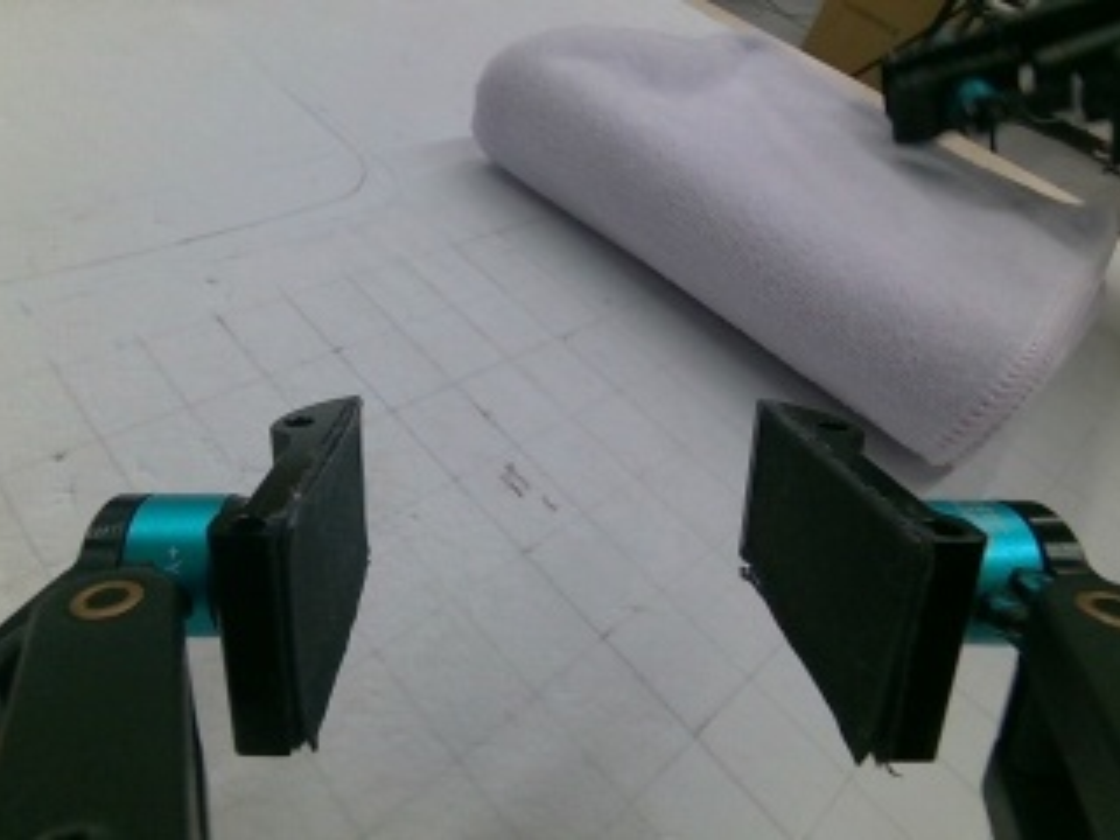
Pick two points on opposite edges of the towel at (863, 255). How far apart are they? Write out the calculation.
True size ≈ 18.8 cm
Edges: (489, 66), (1067, 358)
Apparent size = √((1067 - 489)² + (358 - 66)²) = 648 px
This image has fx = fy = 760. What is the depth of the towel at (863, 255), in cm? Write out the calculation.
Distance = focal length · true size / apparent size = 760 · 18.8 / 648 = 22.0 cm
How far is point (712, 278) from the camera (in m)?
0.222
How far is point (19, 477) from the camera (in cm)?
14.5
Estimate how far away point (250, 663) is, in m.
0.071
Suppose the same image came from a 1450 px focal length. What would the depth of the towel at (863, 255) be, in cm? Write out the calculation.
Distance = focal length · true size / apparent size = 1450 · 18.8 / 648 = 42.1 cm
